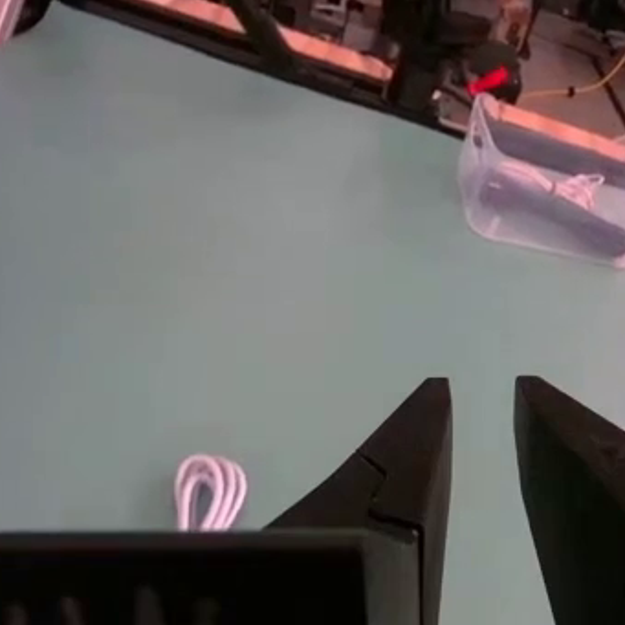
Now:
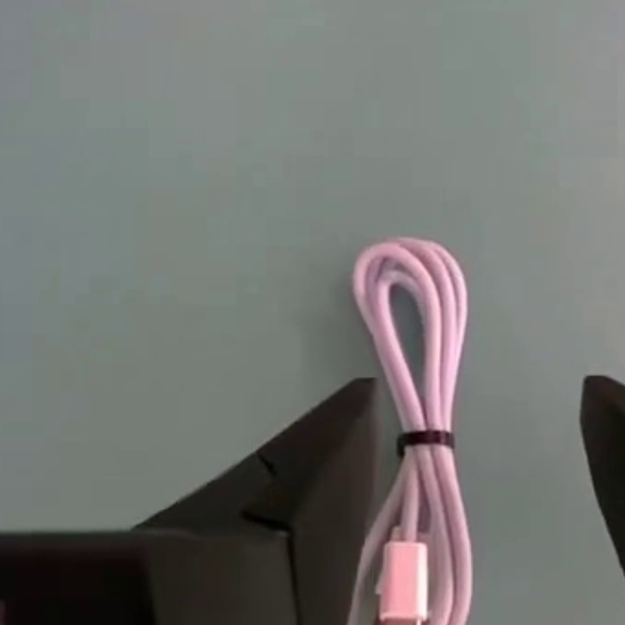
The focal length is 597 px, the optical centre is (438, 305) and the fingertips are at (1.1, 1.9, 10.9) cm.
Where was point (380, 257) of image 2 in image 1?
[194, 463]
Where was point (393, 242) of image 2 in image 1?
[205, 455]
